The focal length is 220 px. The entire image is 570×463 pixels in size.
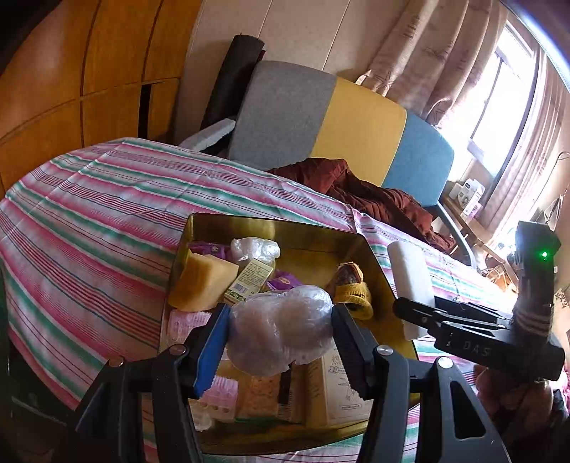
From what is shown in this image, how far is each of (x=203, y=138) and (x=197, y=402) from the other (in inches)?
29.04

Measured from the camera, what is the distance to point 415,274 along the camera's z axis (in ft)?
0.595

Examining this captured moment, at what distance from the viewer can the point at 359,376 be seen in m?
0.067

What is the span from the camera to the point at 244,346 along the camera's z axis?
0.333 feet

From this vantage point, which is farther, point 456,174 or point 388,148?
point 456,174

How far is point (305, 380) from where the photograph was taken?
7.22 inches

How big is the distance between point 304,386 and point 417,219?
661mm

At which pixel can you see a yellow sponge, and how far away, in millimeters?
(203, 282), 190 millimeters

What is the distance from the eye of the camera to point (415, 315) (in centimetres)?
15.0

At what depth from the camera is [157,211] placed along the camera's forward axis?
0.332 metres

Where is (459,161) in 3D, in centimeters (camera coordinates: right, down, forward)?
(124.0, -60.5, 104.6)

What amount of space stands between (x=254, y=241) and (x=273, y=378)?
0.173 m

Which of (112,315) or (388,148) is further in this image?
(388,148)

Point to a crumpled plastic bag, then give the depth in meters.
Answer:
(280,331), 0.107 meters

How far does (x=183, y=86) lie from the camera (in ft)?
3.182

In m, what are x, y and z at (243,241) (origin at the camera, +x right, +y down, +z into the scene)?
(-0.048, -0.010, 0.287)

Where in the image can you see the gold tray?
(351, 249)

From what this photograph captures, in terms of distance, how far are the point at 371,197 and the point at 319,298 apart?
23.72 inches

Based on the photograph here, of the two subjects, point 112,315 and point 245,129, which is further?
point 245,129

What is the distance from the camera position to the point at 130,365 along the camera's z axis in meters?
0.063
